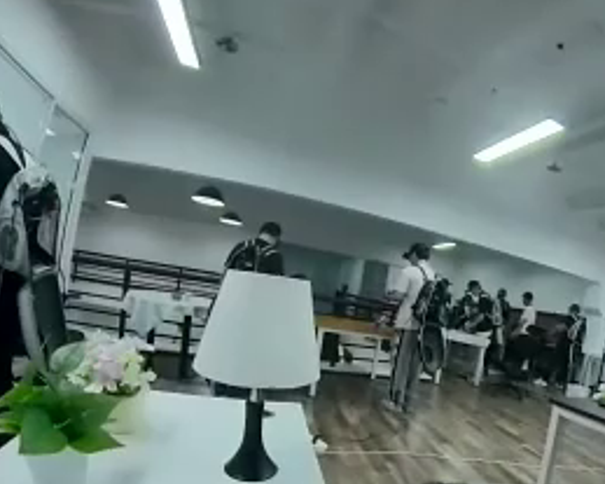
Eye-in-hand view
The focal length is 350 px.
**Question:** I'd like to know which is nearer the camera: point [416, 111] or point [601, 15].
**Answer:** Point [601, 15].

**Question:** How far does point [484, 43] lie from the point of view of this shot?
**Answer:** About 2.79 m.

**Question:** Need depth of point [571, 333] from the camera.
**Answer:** About 4.01 m.

